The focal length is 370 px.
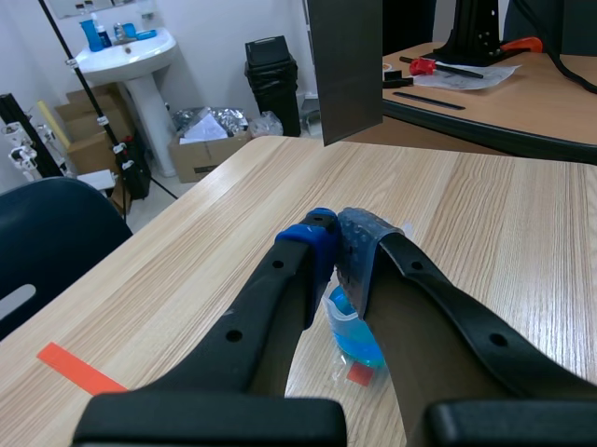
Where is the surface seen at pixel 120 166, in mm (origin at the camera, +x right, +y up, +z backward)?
(-939, 333, -1897)

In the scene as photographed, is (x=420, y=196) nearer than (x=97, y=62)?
Yes

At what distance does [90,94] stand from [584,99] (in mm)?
1789

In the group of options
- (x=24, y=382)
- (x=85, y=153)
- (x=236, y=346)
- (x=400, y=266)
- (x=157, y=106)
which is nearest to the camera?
(x=236, y=346)

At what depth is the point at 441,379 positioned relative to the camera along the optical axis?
78 mm

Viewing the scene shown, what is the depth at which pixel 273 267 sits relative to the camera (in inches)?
3.63

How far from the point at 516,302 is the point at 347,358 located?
0.175 meters

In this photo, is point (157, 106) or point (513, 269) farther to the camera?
point (157, 106)

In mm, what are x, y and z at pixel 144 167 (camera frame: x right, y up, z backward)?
(-966, 387, -2243)

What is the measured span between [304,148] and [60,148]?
5.603 feet

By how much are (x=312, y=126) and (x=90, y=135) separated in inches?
56.16

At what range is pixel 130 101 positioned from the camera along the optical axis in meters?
2.314

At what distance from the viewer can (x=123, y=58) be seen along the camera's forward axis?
203.9 cm

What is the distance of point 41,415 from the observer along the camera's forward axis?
33.9 cm

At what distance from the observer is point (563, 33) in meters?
0.876

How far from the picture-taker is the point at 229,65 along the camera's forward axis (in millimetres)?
2380

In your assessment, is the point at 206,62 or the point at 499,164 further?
the point at 206,62

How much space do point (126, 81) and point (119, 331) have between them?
2111mm

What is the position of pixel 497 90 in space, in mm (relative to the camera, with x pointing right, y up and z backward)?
(396, 282, -734)

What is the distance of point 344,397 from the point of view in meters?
0.310

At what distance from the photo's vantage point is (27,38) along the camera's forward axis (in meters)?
2.125

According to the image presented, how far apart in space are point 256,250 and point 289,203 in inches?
4.30

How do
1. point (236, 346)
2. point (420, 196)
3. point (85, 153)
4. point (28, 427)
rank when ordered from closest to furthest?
point (236, 346)
point (28, 427)
point (420, 196)
point (85, 153)
